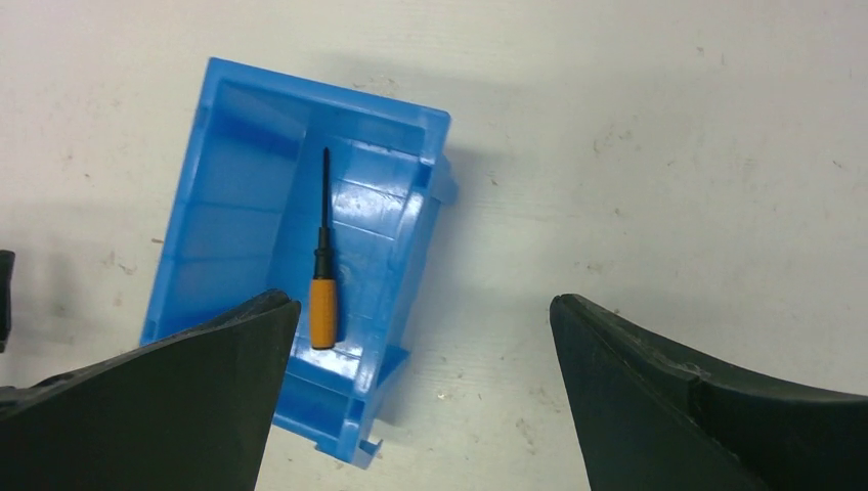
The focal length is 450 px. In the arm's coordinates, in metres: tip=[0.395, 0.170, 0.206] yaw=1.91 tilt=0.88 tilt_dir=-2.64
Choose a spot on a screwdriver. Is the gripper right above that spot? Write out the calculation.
Screwdriver: at (323, 292)
Spot straight below the gripper: (475, 265)
Gap right in the image ≈ -0.115 m
Gap up in the image ≈ -0.021 m
Image right, in the arm's axes = (cos(yaw), sin(yaw)) = (cos(1.91), sin(1.91)) = (-0.333, 0.943)
Image up, in the arm's axes = (-sin(yaw), cos(yaw)) = (-0.943, -0.333)
Move = gap right × image right + gap up × image up = -0.115 × (-0.333, 0.943) + (-0.021) × (-0.943, -0.333) = (0.058, -0.101) m
Goal = tip + move = (0.395, 0.170) + (0.058, -0.101) = (0.453, 0.069) m
Length of the move = √(0.058² + (-0.101)²) = 0.116 m
Lined up (within 0.02 m)? 0.116 ≥ 0.02, so no
